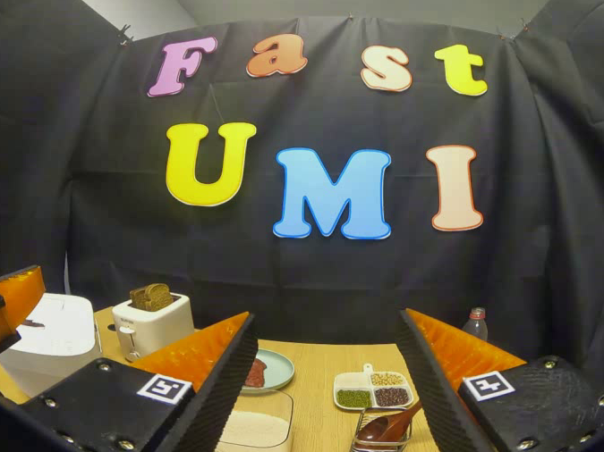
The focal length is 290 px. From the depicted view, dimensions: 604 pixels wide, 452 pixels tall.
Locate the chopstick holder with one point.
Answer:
(376, 449)

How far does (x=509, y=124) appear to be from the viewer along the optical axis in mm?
786

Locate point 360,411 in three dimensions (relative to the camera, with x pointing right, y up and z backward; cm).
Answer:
(10.0, -41.5, -44.1)

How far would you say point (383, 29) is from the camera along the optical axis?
0.905 m

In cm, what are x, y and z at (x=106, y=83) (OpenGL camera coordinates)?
(-88.1, 66.3, -89.1)

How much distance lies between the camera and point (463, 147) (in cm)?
82.2

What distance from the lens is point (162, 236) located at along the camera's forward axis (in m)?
0.887

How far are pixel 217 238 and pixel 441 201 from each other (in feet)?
2.340

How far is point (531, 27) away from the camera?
0.706 metres

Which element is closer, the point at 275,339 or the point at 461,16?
the point at 275,339

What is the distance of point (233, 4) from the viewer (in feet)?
5.408

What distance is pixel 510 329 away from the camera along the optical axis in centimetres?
69.3

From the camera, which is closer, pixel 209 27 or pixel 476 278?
pixel 476 278

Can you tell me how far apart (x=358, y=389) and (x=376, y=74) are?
1.091m

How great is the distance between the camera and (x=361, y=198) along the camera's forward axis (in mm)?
853

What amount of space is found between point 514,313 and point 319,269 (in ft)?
2.182

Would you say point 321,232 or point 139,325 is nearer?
point 139,325

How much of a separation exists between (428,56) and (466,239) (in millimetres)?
820
